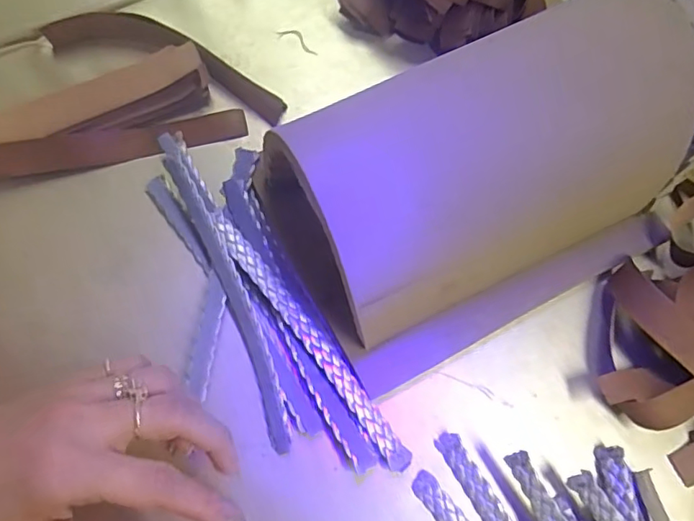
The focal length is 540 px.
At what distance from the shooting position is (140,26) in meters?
0.339

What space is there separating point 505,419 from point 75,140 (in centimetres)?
29.7

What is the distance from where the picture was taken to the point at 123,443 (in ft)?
0.751

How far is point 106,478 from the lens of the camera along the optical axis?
0.215 meters

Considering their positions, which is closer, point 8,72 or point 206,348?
point 206,348

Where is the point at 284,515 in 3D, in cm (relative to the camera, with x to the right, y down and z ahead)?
(-3.3, 13.4, 28.5)

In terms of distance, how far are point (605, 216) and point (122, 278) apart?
0.281 m

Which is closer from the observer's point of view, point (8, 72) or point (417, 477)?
point (417, 477)

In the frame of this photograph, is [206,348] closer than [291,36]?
Yes

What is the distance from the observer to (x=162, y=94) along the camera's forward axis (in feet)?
1.072

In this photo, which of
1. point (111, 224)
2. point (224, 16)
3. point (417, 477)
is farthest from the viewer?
point (224, 16)

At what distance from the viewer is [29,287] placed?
1.023ft

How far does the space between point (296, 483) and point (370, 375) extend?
70 millimetres

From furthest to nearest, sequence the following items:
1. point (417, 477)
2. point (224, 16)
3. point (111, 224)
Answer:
point (224, 16), point (111, 224), point (417, 477)

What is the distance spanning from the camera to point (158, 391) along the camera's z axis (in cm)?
23.8

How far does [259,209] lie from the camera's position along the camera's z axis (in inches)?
12.77

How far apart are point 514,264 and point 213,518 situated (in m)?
0.198

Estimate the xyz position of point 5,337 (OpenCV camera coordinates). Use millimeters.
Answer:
(-188, 43, 299)

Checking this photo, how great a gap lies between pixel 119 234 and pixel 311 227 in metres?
0.116

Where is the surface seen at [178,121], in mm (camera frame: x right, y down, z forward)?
(-106, -87, 339)

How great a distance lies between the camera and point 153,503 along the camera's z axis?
0.223 meters

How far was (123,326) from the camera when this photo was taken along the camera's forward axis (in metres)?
0.307

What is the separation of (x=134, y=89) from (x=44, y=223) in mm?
96
